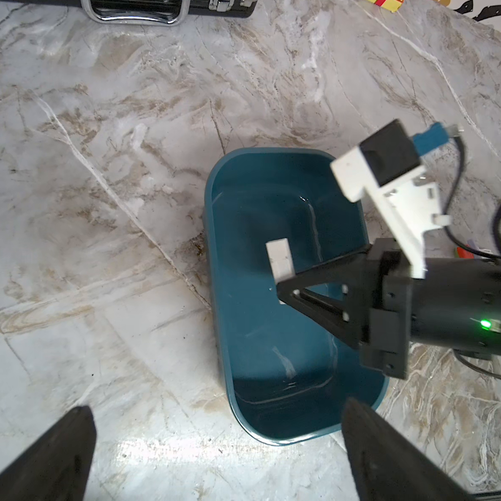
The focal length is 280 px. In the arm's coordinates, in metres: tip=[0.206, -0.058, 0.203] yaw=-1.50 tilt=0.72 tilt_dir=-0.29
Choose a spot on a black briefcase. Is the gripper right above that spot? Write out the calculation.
Black briefcase: pixel (132, 12)
Going straight down, the gripper lands at: (162, 350)
Error right in the image ~ -0.045 m
Error up in the image ~ 0.336 m
Image right, in the arm's axes = (cos(yaw), sin(yaw)) = (cos(-1.50), sin(-1.50)) = (0.071, -0.997)
Image up, in the arm's axes = (-sin(yaw), cos(yaw)) = (0.997, 0.071)
Move = error right * image right + error up * image up = -0.045 * (0.071, -0.997) + 0.336 * (0.997, 0.071) = (0.332, 0.069) m
Target = tip + move = (0.206, -0.058) + (0.332, 0.069) = (0.538, 0.011) m
Distance to move = sqrt(0.332**2 + 0.069**2) = 0.339 m
Lined up (within 0.02 m)? 0.339 >= 0.02, so no
